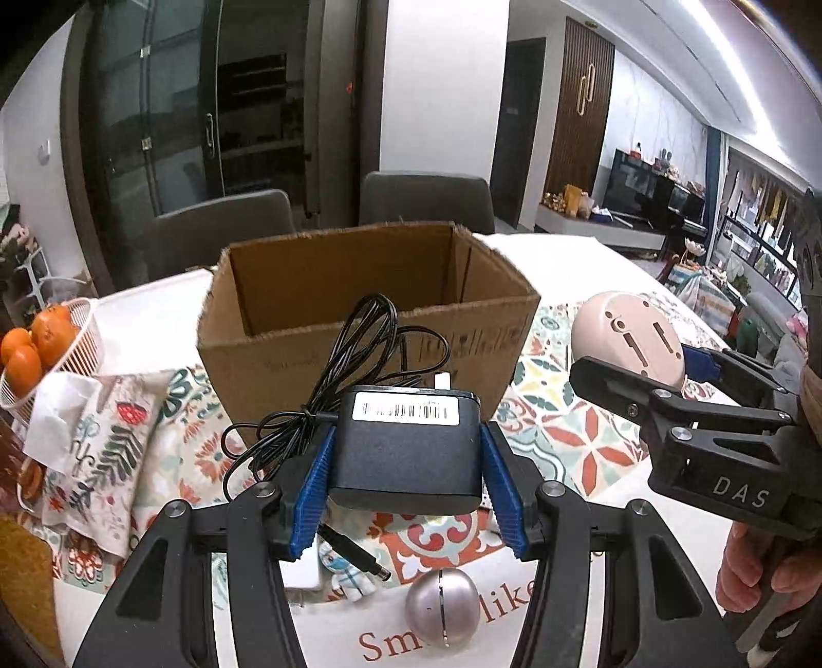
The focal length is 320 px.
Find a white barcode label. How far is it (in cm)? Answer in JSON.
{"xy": [372, 407], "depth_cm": 10.6}
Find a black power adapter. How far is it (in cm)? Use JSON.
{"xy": [406, 446], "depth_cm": 9.9}
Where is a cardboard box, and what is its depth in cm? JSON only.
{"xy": [281, 298], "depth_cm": 29.7}
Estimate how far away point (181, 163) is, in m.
0.965
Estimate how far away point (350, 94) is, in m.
1.121
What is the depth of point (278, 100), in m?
2.244
